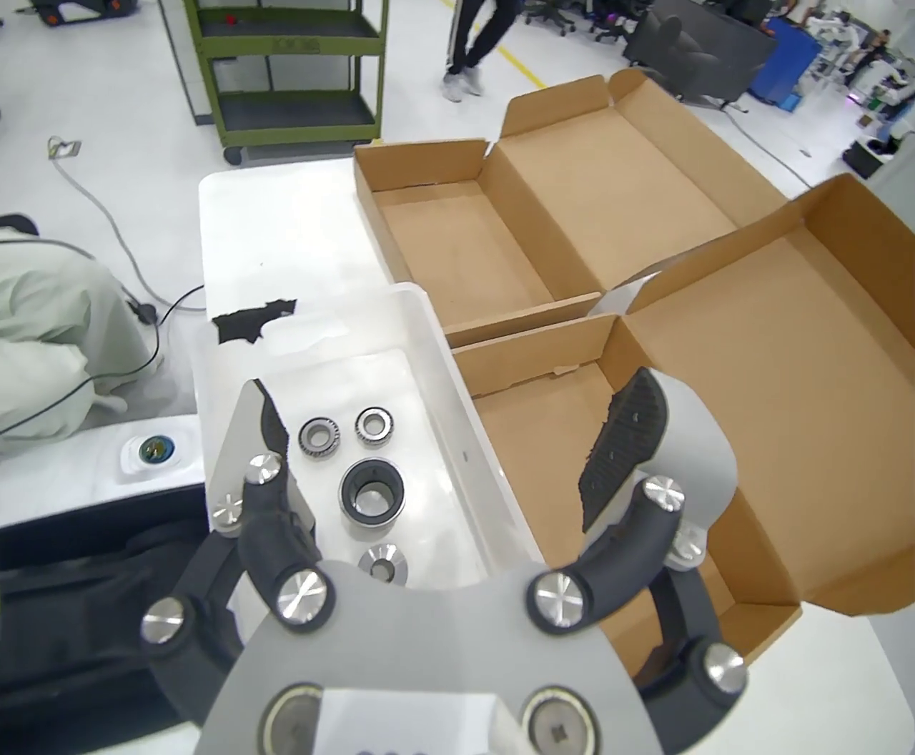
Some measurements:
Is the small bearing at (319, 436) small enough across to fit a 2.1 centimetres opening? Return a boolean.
false
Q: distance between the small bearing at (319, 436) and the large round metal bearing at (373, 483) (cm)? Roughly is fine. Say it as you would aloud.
seven centimetres
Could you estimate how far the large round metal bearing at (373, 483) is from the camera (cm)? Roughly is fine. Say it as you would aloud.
thirty-one centimetres
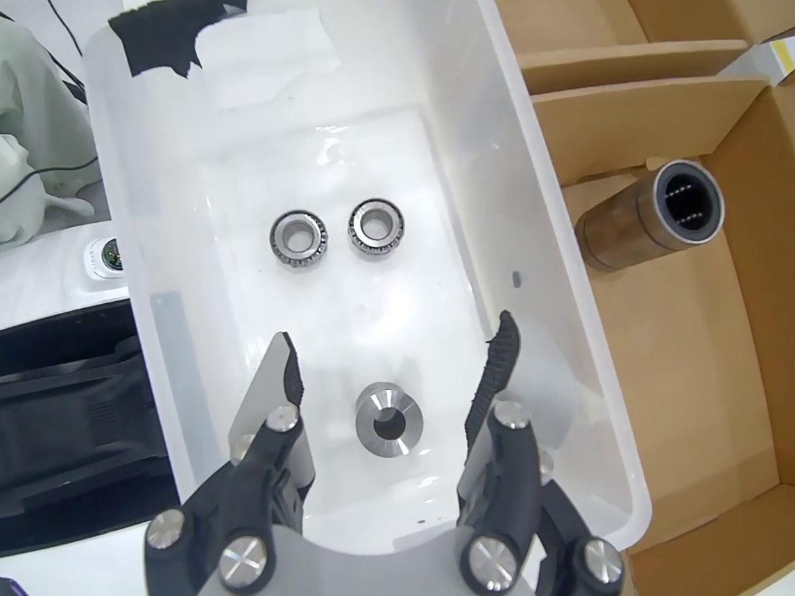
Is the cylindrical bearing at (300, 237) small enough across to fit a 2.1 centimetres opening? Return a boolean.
false
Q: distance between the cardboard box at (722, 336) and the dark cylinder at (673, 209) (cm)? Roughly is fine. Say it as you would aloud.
thirteen centimetres
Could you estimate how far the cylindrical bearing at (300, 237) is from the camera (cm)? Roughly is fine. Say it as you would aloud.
twenty-three centimetres
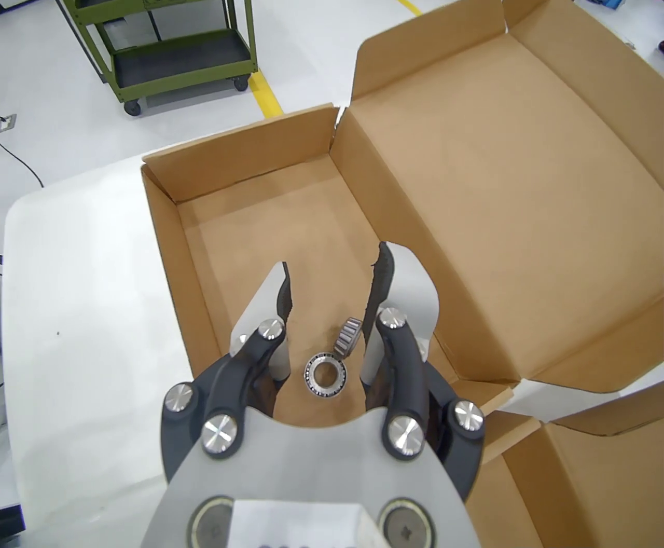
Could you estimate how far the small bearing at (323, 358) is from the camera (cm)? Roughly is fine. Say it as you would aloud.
twenty-two centimetres
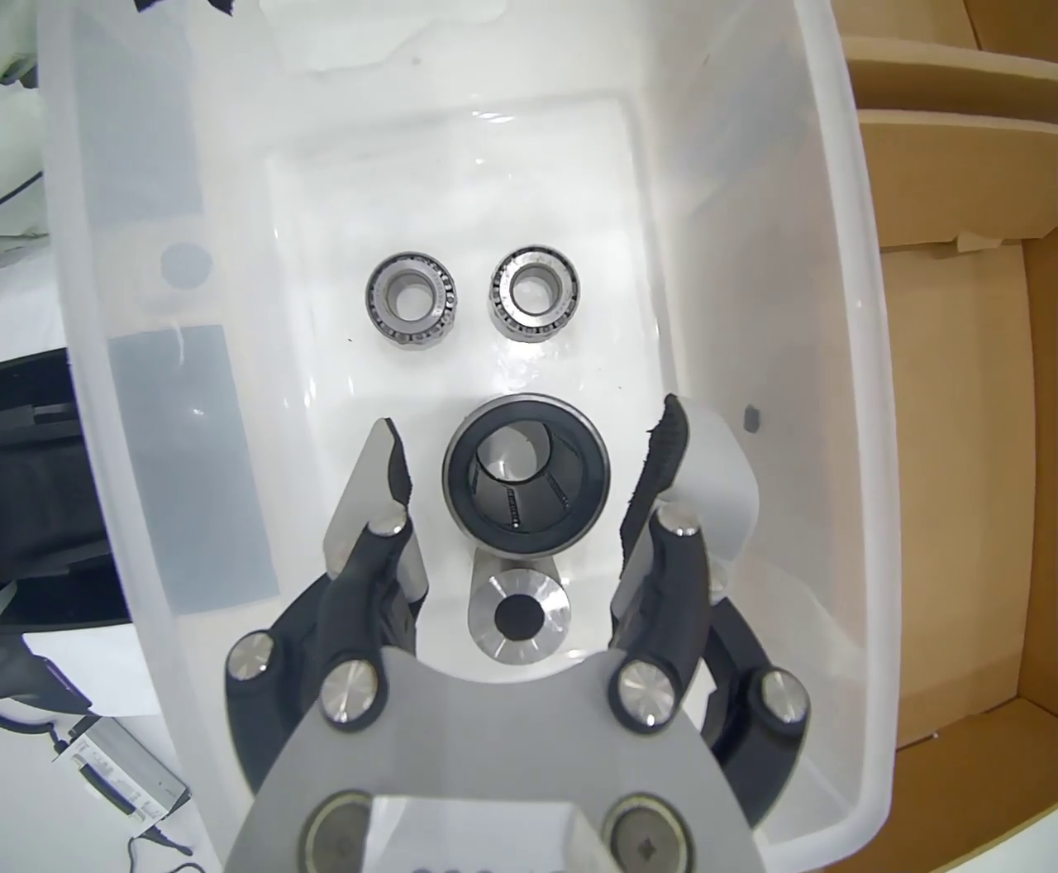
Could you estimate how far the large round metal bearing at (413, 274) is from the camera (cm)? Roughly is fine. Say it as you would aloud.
sixteen centimetres
